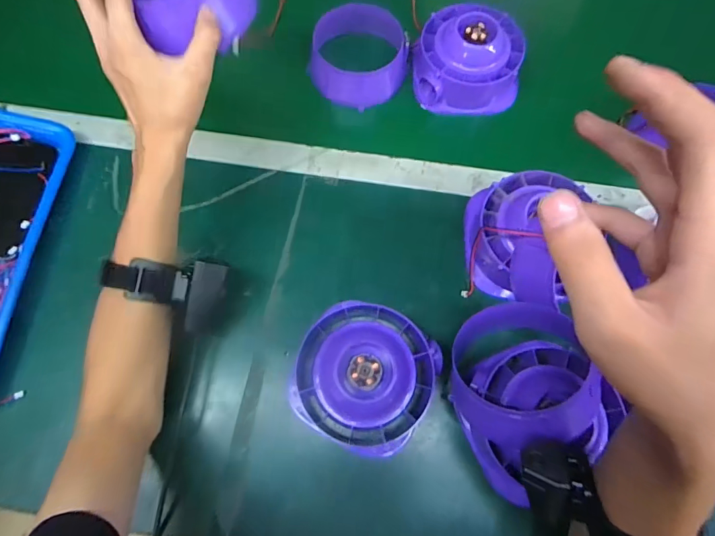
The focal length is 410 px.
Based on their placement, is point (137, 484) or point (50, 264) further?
point (50, 264)

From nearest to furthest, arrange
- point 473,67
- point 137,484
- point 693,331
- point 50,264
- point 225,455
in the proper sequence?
point 693,331, point 137,484, point 225,455, point 50,264, point 473,67

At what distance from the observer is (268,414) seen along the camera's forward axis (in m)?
0.411

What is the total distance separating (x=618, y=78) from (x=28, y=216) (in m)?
0.556

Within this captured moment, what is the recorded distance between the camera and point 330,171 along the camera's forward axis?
49.5 cm

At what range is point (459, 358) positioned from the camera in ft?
1.259

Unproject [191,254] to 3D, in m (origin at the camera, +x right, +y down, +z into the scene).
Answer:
(-0.187, -0.015, 0.458)

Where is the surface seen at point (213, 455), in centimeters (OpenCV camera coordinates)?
(-13.9, 18.2, 39.4)

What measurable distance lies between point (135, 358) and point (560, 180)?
1.484 ft

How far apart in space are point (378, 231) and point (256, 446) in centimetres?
26.3

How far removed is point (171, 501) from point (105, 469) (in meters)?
0.101

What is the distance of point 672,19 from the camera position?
0.760 m

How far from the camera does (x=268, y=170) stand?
1.612 ft

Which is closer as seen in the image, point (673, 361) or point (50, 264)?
point (673, 361)

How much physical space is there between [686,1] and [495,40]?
20.78 inches

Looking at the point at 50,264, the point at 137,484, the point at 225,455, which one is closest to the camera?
the point at 137,484

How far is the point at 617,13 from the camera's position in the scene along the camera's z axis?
804 mm

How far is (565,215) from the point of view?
162mm

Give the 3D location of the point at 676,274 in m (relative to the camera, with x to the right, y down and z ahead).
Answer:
(0.121, 0.002, 0.154)

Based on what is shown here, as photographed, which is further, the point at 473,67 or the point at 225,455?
the point at 473,67

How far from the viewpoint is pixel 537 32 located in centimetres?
74.8

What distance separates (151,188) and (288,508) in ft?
1.043

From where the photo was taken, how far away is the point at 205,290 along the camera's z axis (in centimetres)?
38.6
